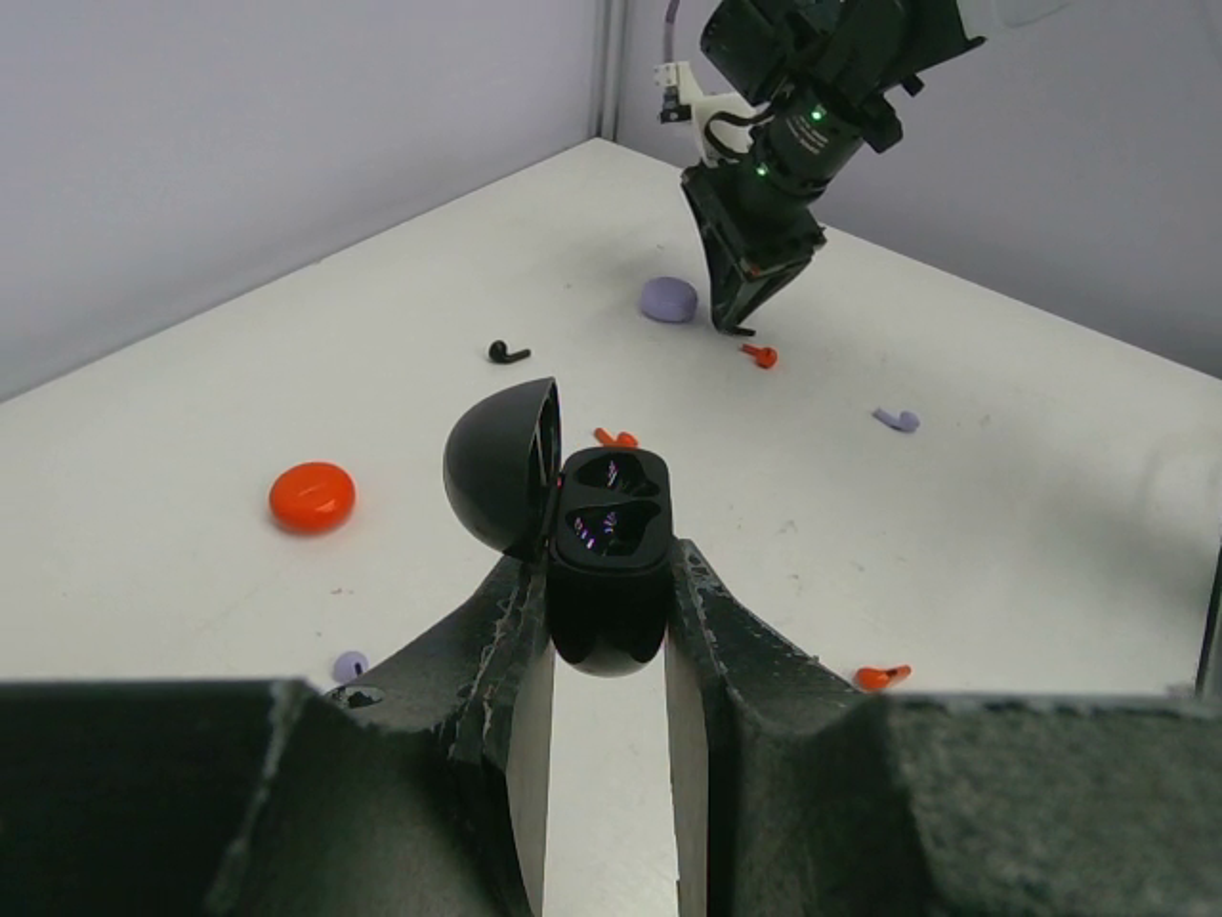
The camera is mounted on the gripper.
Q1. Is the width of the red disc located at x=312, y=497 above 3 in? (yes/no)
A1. No

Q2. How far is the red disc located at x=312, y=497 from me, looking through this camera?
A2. Roughly 44.1 cm

